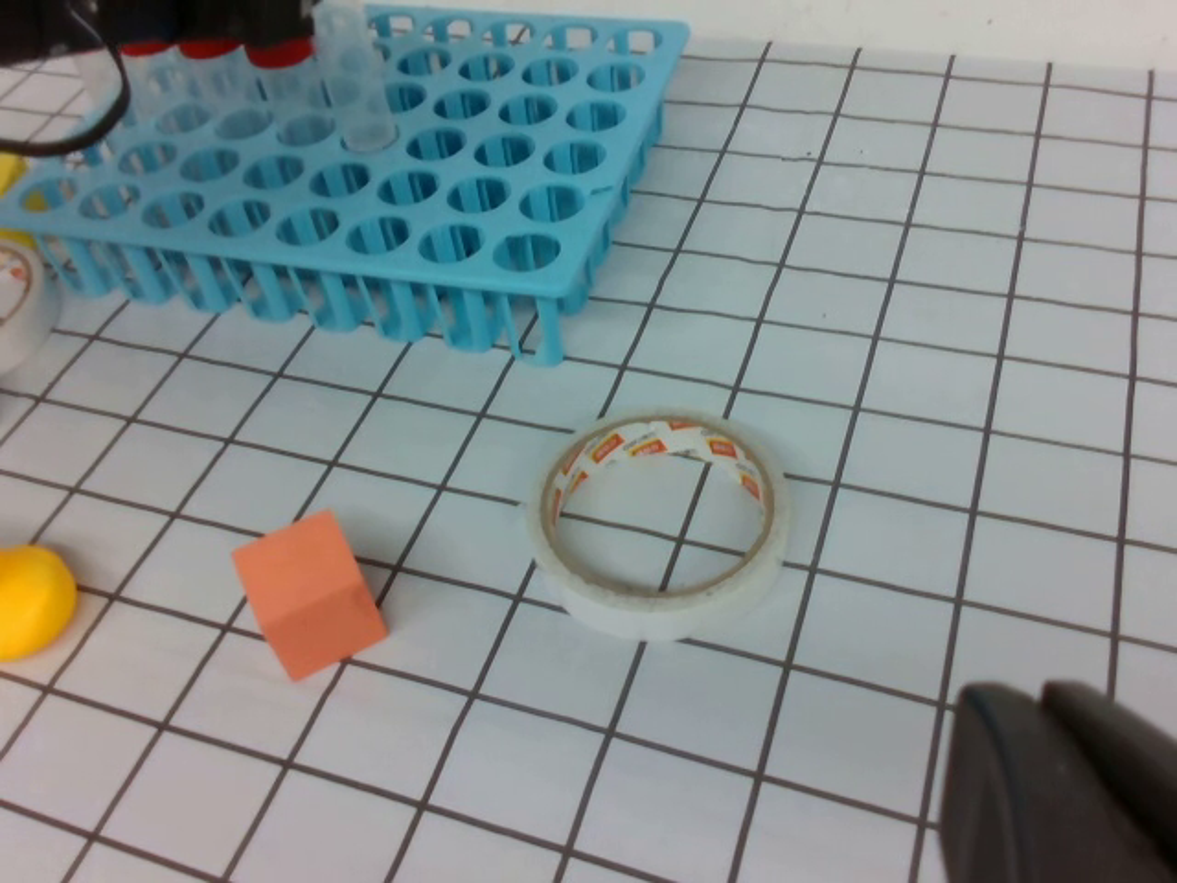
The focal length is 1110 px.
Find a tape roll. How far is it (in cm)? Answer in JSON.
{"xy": [628, 611], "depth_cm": 37.0}
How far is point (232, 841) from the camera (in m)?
0.348
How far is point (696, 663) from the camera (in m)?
0.375
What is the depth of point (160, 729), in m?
0.376
